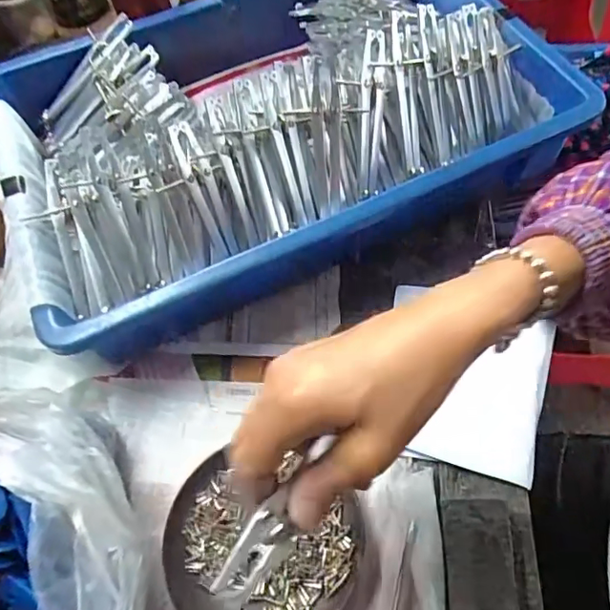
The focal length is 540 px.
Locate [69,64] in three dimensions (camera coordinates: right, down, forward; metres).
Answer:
(-0.192, -0.197, 0.448)

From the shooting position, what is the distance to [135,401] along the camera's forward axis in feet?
1.301

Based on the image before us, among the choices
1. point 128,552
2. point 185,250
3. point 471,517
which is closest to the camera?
point 128,552

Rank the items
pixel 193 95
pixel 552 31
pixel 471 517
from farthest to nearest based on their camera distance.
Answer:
pixel 552 31
pixel 193 95
pixel 471 517

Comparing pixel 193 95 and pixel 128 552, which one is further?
pixel 193 95

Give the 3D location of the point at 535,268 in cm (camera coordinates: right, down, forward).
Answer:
(10.6, -1.7, 24.6)

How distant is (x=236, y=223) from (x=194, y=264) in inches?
1.67

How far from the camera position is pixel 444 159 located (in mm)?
415

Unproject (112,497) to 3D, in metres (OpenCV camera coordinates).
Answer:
(-0.103, 0.103, 0.302)

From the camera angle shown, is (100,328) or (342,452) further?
(100,328)

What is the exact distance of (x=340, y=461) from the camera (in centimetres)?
23.4

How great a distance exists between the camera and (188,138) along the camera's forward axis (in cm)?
36.6

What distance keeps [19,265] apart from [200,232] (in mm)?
117

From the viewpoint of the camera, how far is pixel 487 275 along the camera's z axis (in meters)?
0.255

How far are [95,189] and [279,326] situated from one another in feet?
0.527

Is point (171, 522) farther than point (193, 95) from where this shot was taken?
No

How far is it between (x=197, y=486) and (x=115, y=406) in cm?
8.8

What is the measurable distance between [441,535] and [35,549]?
0.220 meters

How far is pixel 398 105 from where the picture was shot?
401mm

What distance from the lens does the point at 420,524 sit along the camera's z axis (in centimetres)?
33.5

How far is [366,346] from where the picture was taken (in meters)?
0.240

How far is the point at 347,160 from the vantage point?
0.405m

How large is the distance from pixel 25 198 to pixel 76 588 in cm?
25.9
